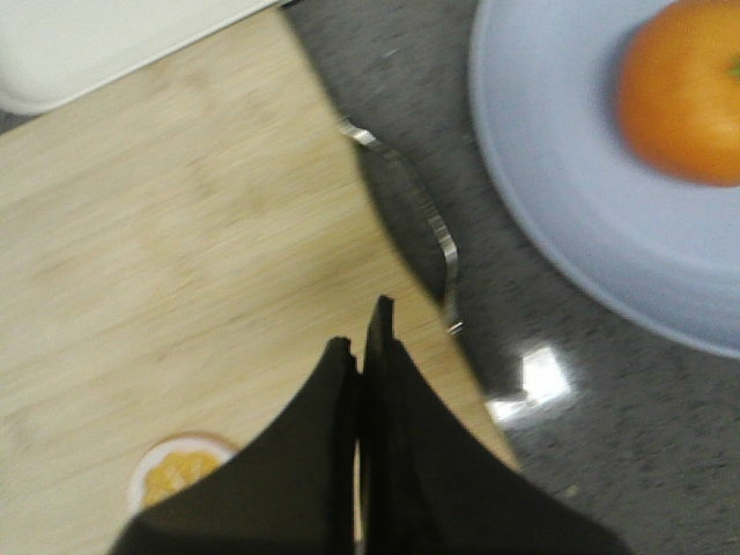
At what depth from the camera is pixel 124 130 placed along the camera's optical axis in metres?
0.269

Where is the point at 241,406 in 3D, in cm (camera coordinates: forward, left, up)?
(25.2, 5.7, -6.8)

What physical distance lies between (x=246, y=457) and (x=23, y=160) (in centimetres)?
25.8

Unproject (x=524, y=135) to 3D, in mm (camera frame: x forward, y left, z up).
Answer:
(254, -68, 52)

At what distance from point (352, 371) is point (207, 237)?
164 mm

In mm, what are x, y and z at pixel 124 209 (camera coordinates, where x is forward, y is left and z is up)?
(266, 115, 20)

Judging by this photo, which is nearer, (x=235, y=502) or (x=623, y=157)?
(x=235, y=502)

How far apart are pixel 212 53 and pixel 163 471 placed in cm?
19.0

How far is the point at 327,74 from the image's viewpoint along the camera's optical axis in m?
0.276

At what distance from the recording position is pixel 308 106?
0.260 m

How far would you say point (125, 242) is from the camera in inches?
10.41

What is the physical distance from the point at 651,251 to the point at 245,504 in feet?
0.768

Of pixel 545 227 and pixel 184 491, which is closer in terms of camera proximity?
pixel 184 491

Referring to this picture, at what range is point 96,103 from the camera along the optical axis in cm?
27.1

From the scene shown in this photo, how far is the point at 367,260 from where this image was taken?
0.251 metres

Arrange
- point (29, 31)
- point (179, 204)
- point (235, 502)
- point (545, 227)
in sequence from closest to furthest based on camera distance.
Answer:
1. point (235, 502)
2. point (545, 227)
3. point (179, 204)
4. point (29, 31)

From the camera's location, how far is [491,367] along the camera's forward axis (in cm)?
25.5

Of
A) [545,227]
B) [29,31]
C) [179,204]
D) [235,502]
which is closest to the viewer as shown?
[235,502]

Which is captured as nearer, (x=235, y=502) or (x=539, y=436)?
(x=235, y=502)

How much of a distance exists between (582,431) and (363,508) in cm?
17.5

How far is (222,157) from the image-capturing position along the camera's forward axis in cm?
26.3

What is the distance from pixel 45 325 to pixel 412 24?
223mm

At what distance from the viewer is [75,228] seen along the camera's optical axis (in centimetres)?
26.7
